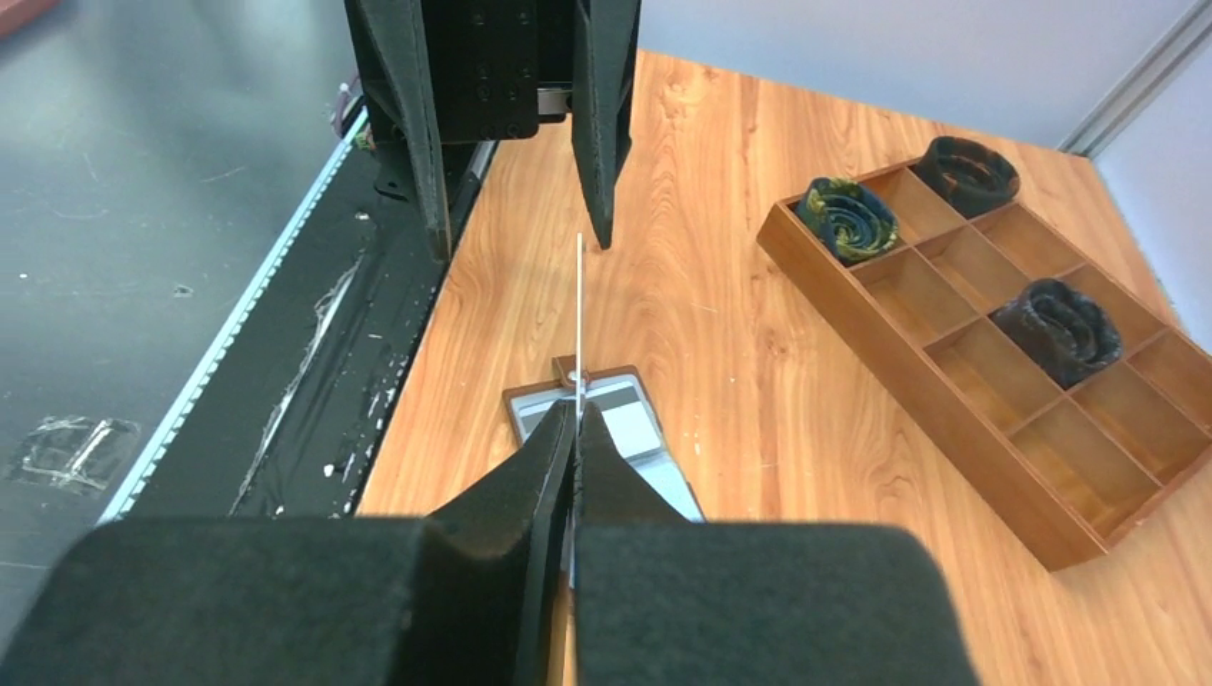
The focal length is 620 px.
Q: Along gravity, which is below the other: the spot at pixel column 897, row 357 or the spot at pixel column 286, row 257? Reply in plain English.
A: It's the spot at pixel column 286, row 257.
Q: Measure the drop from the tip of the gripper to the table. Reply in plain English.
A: The tips are 25.2 cm up.
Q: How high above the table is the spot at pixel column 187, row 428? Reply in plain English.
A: It's 0.0 cm up.
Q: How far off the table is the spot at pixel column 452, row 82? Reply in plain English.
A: Its height is 25.3 cm.
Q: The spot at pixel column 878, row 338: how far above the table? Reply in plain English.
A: It's 3.0 cm up.
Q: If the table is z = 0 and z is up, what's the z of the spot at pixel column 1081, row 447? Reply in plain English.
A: Its height is 2.7 cm.
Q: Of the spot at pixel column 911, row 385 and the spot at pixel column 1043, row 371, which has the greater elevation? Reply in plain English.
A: The spot at pixel column 1043, row 371 is higher.
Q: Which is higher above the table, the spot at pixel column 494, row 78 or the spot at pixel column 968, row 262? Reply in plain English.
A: The spot at pixel column 494, row 78 is higher.
